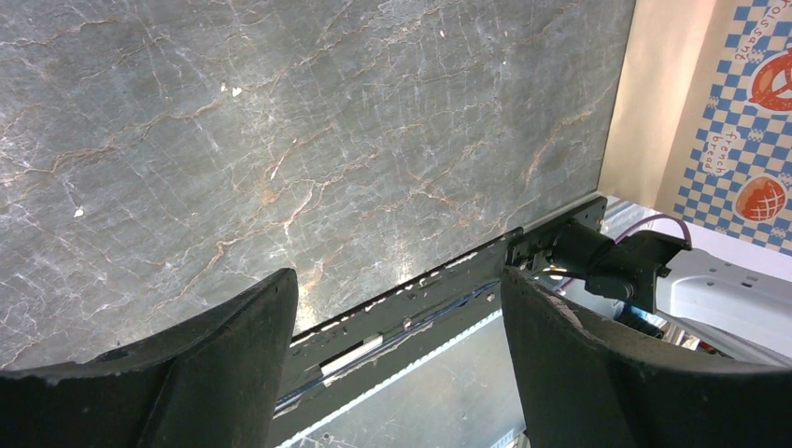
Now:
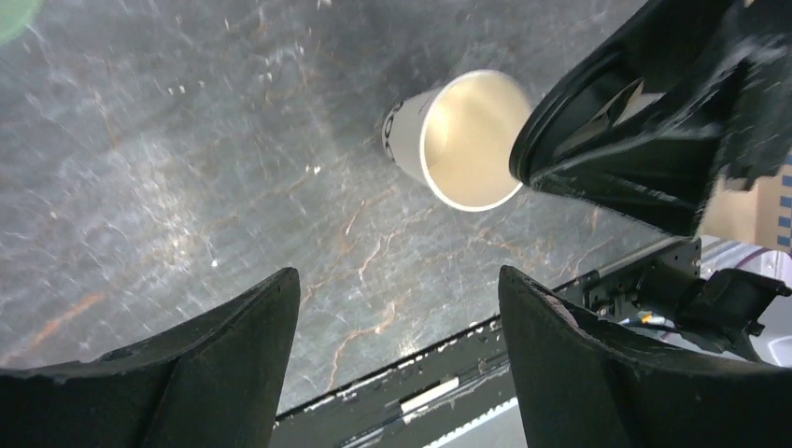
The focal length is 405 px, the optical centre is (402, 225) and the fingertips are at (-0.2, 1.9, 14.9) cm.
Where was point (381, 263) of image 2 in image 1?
[311, 216]
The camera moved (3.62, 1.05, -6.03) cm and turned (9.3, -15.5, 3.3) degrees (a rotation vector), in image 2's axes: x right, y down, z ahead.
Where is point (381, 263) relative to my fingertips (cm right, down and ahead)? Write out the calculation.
Match in image 1: (311, 216)
Lens distortion: small
Without the rotation = (311, 216) rotated by (-9.3, 15.5, -3.3) degrees = (423, 284)
Parallax in x = 423 − 381 = 42 px
Pixels from centre = 423 − 402 = 21 px
Depth = (focal length × move right − pixels from centre × move ahead) / parallax = (405 × 3.62 − 21 × (-6.03)) / 42 = (1466.1 − (-126.63)) / 42 = 1592.73 / 42 = 37.9 cm
Right of the camera = (x − centre x) × depth / focal length = (381 − 402) × 37.9 / 405 = -2.0 cm
Down from the camera = (y − centre y) × depth / focal length = (263 − 225) × 37.9 / 405 = 3.6 cm
From the fingertips = (right, down, depth) − fingertips = (-2.0, 3.6, 37.9) − (-0.2, 1.9, 14.9) = (-1.8, 1.7, 23.0) cm
Would closing now pinch that exact spot? no
